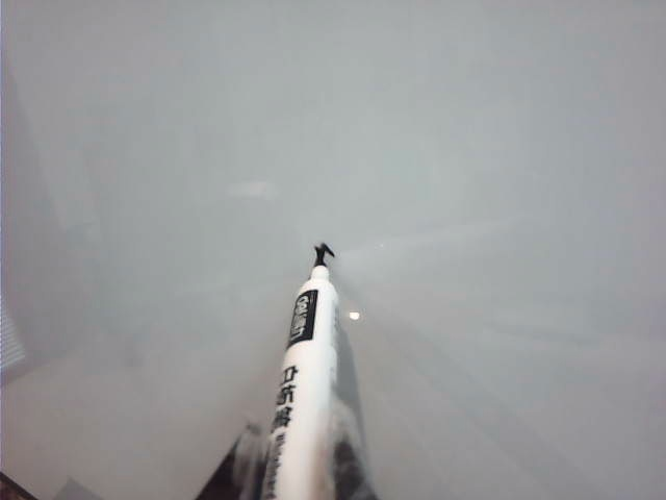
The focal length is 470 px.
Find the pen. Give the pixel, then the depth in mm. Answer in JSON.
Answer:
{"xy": [303, 396], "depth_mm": 103}

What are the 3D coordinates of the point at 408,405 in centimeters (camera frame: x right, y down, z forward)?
(2.8, 6.3, 19.0)

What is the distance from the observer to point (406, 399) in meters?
0.190

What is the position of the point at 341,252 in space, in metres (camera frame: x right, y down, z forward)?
(0.001, 0.002, 0.193)

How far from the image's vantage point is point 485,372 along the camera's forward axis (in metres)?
0.171

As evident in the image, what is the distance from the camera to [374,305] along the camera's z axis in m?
0.190

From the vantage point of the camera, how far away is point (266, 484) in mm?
81

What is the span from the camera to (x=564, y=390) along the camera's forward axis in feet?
0.519

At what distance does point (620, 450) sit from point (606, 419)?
0.036ft

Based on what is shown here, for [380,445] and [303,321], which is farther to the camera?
[380,445]

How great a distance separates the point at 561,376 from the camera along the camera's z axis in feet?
0.520

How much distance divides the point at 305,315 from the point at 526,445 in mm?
97

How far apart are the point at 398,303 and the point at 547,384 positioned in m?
0.059

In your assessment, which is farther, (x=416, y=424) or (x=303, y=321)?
(x=416, y=424)

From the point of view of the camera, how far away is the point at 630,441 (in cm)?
15.0

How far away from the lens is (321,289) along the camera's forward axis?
14.4cm
